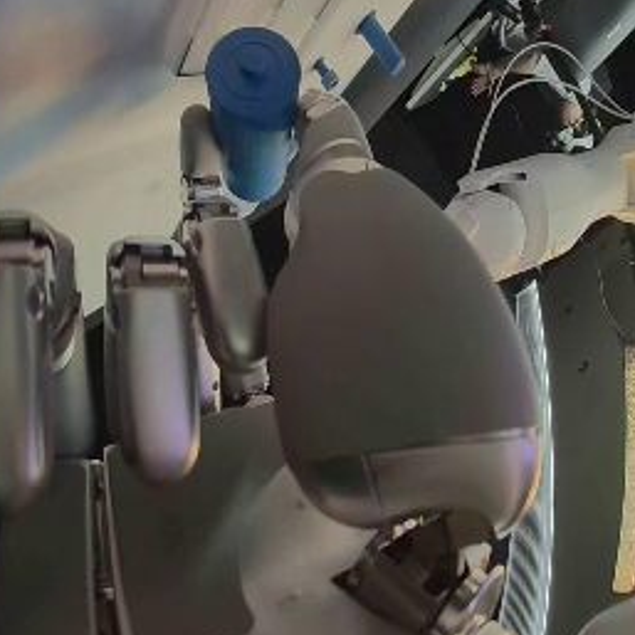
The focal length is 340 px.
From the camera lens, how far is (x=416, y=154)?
2351 mm

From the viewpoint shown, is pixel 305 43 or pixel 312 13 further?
pixel 305 43

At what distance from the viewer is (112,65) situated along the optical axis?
96 mm

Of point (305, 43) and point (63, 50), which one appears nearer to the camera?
point (63, 50)

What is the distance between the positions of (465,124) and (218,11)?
2.741 metres

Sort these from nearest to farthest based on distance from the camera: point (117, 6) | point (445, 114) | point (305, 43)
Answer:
point (117, 6), point (305, 43), point (445, 114)

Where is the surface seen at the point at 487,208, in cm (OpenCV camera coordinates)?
(19.4, -8.8, 34.2)

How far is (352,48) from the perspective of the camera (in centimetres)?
24.5

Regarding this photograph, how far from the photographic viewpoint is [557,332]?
8.528 feet

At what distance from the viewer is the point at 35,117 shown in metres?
0.085

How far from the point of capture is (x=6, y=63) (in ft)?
0.193

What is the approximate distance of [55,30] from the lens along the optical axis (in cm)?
6.5

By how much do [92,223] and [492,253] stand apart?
38.0 centimetres

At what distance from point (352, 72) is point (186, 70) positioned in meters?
0.249

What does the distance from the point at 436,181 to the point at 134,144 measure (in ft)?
8.576

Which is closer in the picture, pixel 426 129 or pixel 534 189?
pixel 534 189

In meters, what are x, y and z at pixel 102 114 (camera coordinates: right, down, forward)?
(-0.094, -0.067, 0.113)

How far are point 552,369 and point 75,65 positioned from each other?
3.226 metres

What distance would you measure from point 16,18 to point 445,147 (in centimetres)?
278.4

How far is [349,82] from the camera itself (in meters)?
0.334

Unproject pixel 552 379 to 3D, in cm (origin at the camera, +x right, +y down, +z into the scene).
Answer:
(194.1, 51.3, 246.9)

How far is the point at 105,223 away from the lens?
18.9cm

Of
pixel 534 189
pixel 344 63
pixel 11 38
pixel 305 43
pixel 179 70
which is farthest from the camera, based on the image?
pixel 534 189
